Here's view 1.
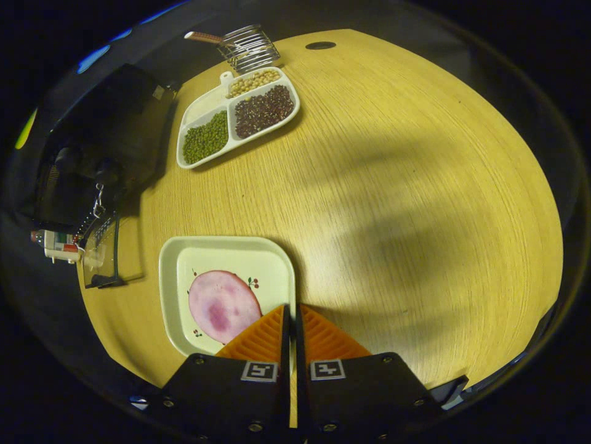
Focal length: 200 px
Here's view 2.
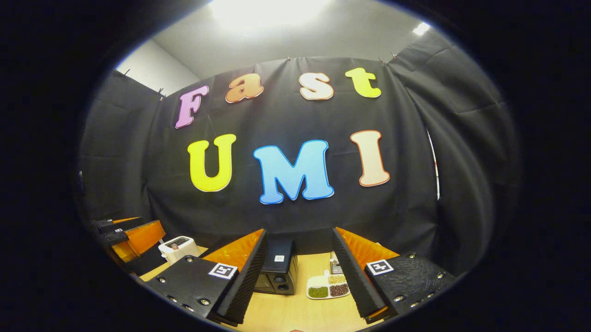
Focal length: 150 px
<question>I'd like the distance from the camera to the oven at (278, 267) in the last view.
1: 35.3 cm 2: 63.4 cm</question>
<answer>1: 35.3 cm</answer>
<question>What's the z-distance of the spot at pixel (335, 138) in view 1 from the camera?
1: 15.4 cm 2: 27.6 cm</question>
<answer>1: 15.4 cm</answer>
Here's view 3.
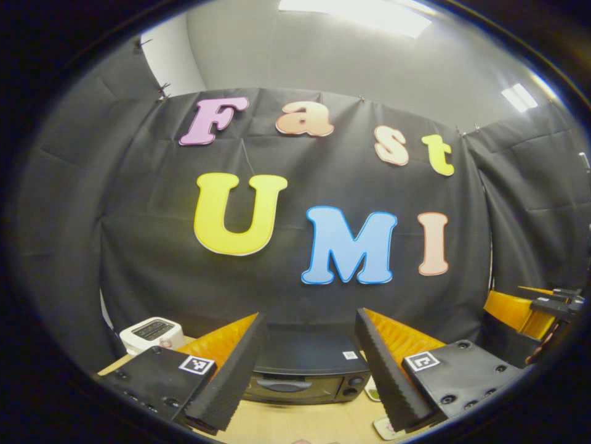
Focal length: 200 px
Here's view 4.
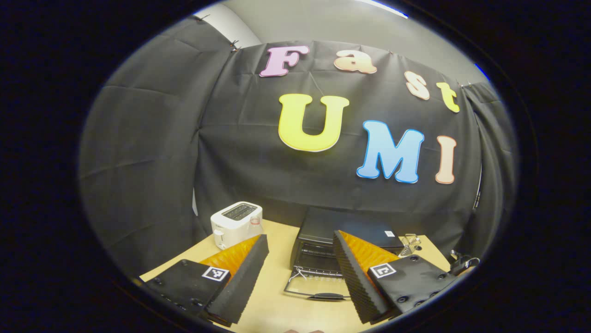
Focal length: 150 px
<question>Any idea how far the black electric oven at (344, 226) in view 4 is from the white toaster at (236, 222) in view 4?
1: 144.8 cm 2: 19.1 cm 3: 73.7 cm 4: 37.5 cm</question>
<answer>4: 37.5 cm</answer>
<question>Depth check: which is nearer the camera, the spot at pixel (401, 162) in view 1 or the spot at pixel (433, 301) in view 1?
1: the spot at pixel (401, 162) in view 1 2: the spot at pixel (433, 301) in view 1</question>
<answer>2: the spot at pixel (433, 301) in view 1</answer>
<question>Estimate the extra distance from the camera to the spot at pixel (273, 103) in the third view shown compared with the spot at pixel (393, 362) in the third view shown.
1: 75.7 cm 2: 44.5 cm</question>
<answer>1: 75.7 cm</answer>
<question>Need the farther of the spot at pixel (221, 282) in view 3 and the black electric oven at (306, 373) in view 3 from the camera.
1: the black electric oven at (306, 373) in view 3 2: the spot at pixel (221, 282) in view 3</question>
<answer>2: the spot at pixel (221, 282) in view 3</answer>
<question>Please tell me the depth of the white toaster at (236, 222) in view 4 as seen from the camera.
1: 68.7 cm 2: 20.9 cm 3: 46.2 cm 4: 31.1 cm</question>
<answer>3: 46.2 cm</answer>
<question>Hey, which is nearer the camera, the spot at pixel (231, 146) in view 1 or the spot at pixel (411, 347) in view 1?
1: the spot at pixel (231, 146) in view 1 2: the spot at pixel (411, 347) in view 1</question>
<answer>2: the spot at pixel (411, 347) in view 1</answer>
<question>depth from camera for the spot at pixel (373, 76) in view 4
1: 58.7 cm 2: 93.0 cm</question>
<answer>1: 58.7 cm</answer>
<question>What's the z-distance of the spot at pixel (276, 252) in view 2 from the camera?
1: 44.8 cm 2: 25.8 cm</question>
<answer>1: 44.8 cm</answer>
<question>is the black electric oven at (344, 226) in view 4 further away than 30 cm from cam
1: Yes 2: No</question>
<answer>1: Yes</answer>
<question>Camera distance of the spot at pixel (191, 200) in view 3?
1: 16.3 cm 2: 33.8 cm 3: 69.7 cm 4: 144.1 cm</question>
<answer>3: 69.7 cm</answer>
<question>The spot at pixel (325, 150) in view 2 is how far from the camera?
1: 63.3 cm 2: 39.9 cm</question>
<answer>1: 63.3 cm</answer>
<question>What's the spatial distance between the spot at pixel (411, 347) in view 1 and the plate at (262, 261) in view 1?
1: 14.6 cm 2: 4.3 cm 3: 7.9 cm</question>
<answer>1: 14.6 cm</answer>
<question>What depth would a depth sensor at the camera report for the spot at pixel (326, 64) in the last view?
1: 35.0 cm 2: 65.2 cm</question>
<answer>2: 65.2 cm</answer>
